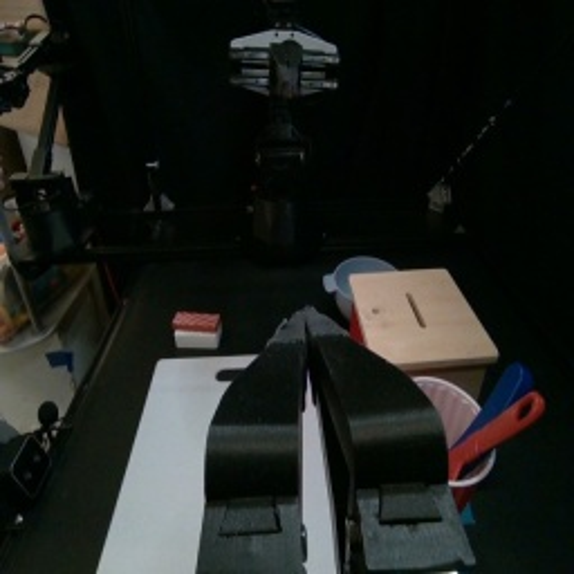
How far is the spot at pixel (28, 355) from where the picture was taken? Answer: Maybe 745 millimeters.
is the spot at pixel (108, 552) behind the spot at pixel (442, 469) depth-wise
Return a boolean. Answer: true
When you look at this picture and think about how far things are from the camera, which would you say is nearer, the spot at pixel (332, 270) or the spot at pixel (395, 418)? Answer: the spot at pixel (395, 418)
Looking at this photo, is the spot at pixel (357, 447) farther from the camera than the spot at pixel (7, 402)? Return a boolean. Answer: false
What distance separates the spot at pixel (332, 270) from the spot at pixel (395, 418)? Answer: They're about 679 millimeters apart.
